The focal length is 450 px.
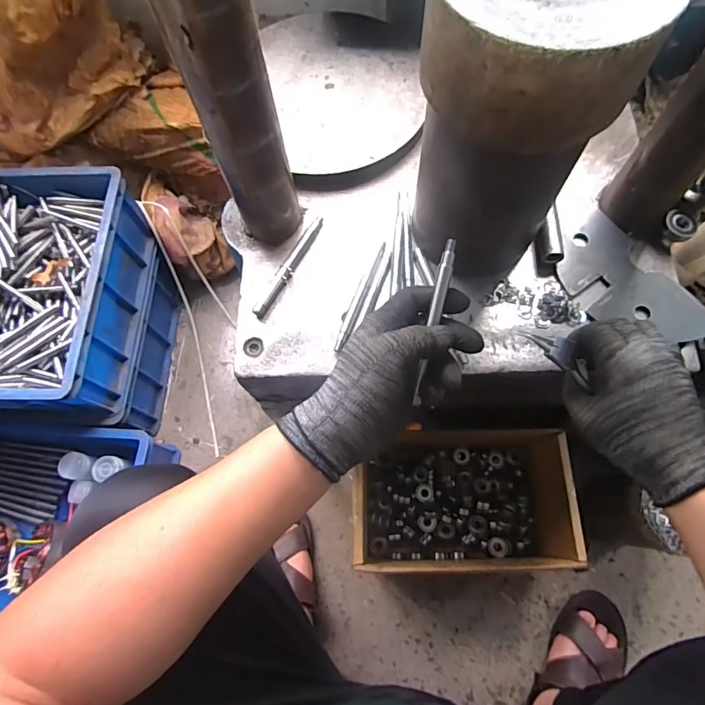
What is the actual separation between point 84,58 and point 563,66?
915mm

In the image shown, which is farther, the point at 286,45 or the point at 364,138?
the point at 286,45

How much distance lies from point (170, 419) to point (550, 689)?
2.624 ft

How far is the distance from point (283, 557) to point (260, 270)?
50.9cm

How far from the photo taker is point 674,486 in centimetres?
32.9

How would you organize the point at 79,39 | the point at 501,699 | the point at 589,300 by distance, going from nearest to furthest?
the point at 589,300 → the point at 501,699 → the point at 79,39

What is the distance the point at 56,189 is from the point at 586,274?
90.0 cm

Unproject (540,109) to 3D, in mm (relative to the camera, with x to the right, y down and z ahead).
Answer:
(112, -144, 268)

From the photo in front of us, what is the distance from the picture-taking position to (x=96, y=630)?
26.7 centimetres

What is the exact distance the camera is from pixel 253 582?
426mm

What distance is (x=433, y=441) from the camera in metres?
0.791

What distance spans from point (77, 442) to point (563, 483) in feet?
3.021

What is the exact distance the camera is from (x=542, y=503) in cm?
69.8

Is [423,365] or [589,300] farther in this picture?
[589,300]

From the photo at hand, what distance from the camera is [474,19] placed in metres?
0.246

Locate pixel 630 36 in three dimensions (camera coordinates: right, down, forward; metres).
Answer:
(0.145, -0.164, 0.235)

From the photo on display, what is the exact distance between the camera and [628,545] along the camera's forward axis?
2.558 feet

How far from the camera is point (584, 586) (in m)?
0.768

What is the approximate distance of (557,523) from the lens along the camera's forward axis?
64.6 centimetres

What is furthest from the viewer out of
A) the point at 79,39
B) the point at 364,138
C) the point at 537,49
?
the point at 79,39

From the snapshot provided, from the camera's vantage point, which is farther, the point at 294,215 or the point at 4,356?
the point at 4,356

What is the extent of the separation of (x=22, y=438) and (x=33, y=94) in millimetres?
630

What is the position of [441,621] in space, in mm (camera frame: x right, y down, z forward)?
(153, 461, 754)
